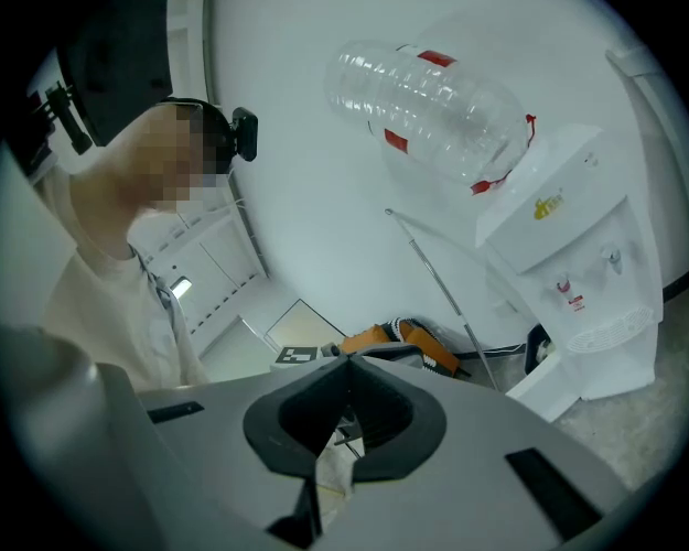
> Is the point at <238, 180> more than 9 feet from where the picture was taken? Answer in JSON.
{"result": false}
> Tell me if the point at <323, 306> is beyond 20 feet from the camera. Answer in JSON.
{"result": false}
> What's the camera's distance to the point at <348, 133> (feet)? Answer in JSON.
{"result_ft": 1.8}
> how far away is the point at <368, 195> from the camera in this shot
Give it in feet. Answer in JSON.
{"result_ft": 2.3}
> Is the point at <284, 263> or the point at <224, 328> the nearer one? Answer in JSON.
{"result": "point at <284, 263>"}
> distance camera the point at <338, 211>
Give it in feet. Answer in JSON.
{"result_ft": 2.9}
